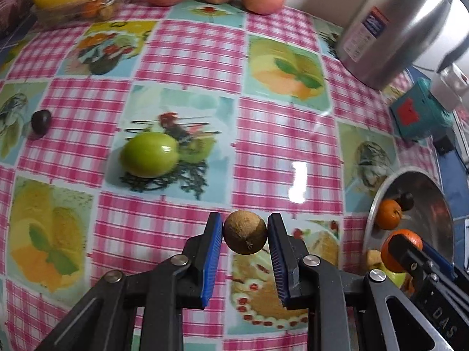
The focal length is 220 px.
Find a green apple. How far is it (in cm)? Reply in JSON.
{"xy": [151, 154], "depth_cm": 16.2}
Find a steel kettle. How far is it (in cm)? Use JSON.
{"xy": [403, 15], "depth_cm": 18.7}
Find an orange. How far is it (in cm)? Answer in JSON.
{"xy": [389, 214], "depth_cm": 20.2}
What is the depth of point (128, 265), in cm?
15.5
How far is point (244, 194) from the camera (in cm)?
20.1
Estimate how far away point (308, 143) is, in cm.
23.6
